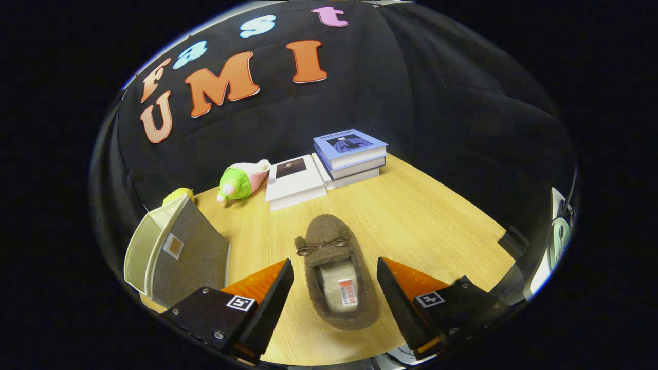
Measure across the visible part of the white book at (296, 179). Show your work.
Real span ~ 16.0 cm
Edges: (266, 189), (319, 173)
Span in the image = sqrt((319 - 266)**2 + (189 - 173)**2) = 55 px
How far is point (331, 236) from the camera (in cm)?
22.3
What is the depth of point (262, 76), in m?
0.524
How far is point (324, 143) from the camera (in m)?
0.504
